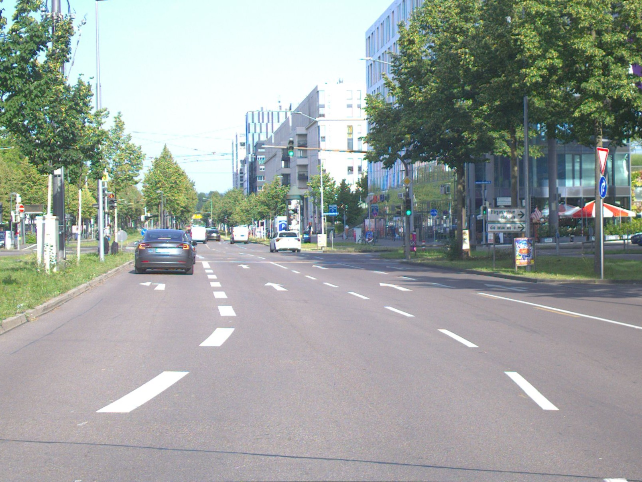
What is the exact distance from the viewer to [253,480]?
7.69 meters

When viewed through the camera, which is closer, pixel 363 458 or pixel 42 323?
pixel 363 458

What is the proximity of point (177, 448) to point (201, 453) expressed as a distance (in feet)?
1.40

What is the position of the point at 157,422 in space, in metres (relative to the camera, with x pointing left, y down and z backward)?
(1.18, 1.30, -9.92)

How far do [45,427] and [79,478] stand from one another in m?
1.78

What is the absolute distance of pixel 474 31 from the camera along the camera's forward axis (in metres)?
48.7

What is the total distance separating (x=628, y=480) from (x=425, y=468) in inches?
46.3

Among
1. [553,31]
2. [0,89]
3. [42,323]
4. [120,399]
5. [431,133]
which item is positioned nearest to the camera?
[120,399]

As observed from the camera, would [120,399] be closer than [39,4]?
Yes

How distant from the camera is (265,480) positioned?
7768 mm

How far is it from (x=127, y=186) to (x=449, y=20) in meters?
19.7

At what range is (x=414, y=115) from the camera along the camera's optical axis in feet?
193

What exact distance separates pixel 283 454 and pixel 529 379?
486 centimetres

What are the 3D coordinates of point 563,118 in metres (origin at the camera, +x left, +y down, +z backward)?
(-8.27, -4.16, -46.93)

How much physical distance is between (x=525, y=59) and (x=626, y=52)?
328 cm

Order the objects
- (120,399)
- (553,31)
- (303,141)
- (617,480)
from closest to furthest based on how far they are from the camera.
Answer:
(617,480)
(120,399)
(553,31)
(303,141)

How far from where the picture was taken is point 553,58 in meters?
37.4

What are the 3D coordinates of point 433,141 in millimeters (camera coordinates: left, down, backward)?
(-4917, -4317, -60217)

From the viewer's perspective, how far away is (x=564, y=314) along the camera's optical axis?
22.4 meters

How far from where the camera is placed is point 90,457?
8.38m

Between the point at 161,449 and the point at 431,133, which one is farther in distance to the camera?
the point at 431,133

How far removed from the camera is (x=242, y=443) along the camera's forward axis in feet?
29.5

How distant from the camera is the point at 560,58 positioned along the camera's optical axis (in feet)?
122
